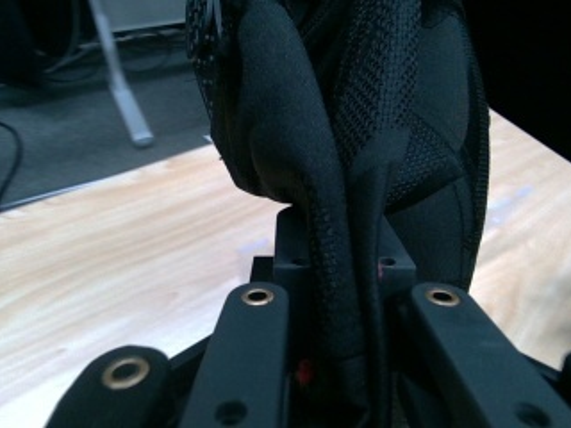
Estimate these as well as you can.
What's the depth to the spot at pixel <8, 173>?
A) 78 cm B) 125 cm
B
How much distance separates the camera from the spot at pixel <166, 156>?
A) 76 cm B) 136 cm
B
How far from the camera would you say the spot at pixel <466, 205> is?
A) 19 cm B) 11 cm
B
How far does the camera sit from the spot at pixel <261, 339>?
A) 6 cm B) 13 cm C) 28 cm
A
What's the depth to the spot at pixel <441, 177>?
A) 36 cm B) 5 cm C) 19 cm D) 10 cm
D
